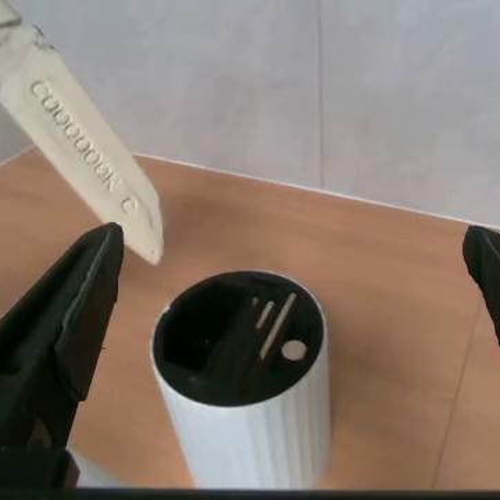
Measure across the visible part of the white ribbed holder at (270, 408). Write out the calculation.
Actual size ≈ 13.5 cm
Edge pixels: (180, 440), (328, 388)
Apparent size = √((328 - 180)² + (440 - 388)²) = 157 px
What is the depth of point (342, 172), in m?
0.80
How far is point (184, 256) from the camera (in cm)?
75.0
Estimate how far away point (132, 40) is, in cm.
83.4
